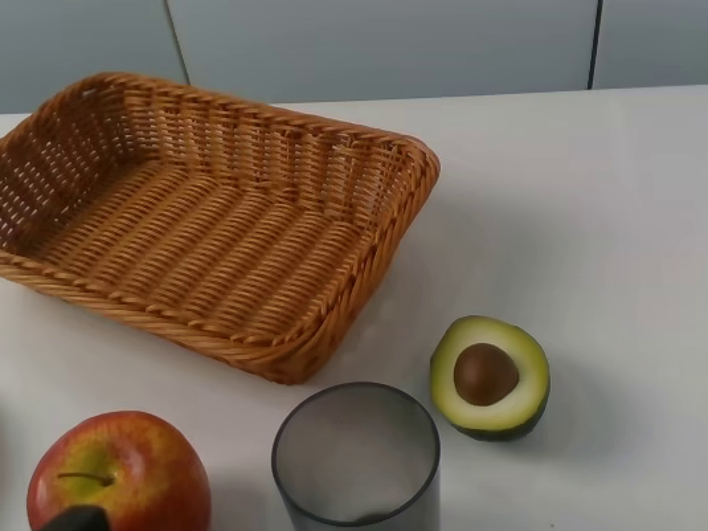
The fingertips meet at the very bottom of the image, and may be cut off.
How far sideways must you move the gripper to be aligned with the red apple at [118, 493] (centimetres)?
Roughly 12.7 centimetres left.
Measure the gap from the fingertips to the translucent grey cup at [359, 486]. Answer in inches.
About 11.3 inches from the translucent grey cup at [359, 486].
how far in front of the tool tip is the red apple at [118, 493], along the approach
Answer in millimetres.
About 202 millimetres.
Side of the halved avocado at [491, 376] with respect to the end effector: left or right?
It's right for the halved avocado at [491, 376].
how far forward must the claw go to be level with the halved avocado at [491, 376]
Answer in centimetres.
Around 27.4 centimetres to go.
